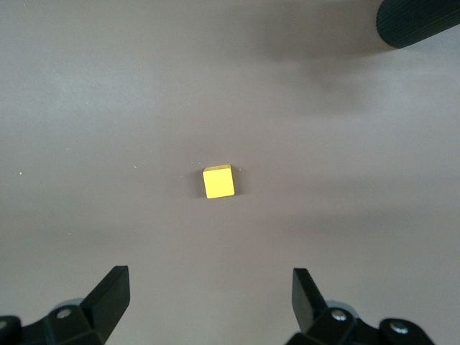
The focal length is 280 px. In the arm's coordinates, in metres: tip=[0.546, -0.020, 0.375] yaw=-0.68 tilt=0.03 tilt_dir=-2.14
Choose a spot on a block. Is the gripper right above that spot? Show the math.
Block: at (219, 182)
Going straight down, the gripper lands at: (223, 180)
Offset right in the image ≈ -0.007 m
Offset up in the image ≈ -0.003 m
Image right, in the arm's axes = (cos(yaw), sin(yaw)) = (cos(-0.68), sin(-0.68)) = (0.778, -0.629)
Image up, in the arm's axes = (-sin(yaw), cos(yaw)) = (0.629, 0.778)
Move = offset right * image right + offset up * image up = -0.007 * (0.778, -0.629) + (-0.003) * (0.629, 0.778) = (-0.007, 0.002) m
New position = tip + move = (0.546, -0.020) + (-0.007, 0.002) = (0.539, -0.018) m
Distance to move = sqrt((-0.007)^2 + 0.002^2) = 0.007 m
Lined up (within 0.02 m)? 0.007 < 0.02, so yes
